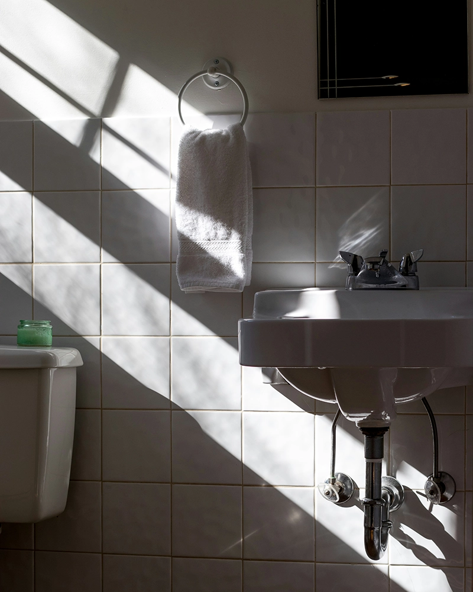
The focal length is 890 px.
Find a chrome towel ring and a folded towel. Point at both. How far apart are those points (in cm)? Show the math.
Chrome towel ring: pixel (215, 75), depth ≈ 198.4 cm
Folded towel: pixel (213, 211), depth ≈ 191.0 cm
Offset in the image plane ≈ 30.8 cm
Depth offset = 198.4 - 191.0 = 7.4 cm
Straight-line distance = sqrt(offset in the image plane^2 + depth offset^2) = sqrt(30.8^2 + 7.4^2) = 31.7 cm
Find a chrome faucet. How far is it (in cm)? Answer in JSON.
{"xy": [381, 272], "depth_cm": 183.0}
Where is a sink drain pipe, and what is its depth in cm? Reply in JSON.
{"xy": [378, 494], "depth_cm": 179.6}
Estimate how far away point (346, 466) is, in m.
1.951
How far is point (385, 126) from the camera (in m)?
1.951
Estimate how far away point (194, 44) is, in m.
2.005
